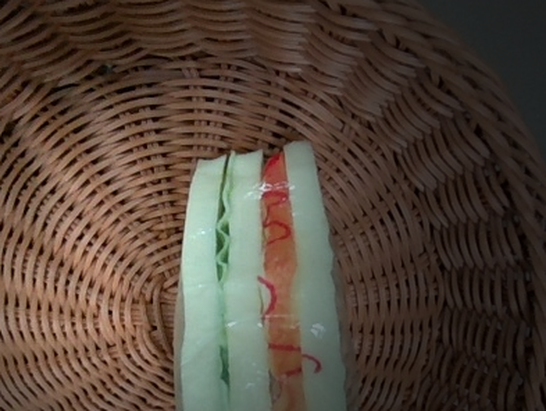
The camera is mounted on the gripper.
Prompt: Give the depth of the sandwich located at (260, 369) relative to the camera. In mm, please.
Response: 154 millimeters.

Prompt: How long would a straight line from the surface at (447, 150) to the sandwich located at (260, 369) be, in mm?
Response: 111 millimeters.

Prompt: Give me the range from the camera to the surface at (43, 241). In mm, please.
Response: 234 millimeters.

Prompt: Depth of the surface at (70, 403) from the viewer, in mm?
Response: 250 millimeters.

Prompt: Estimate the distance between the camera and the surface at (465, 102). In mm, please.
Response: 186 millimeters.

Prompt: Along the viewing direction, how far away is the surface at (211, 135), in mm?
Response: 230 millimeters.

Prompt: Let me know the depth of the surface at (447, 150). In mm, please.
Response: 206 millimeters.

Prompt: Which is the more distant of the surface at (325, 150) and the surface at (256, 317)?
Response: The surface at (325, 150).

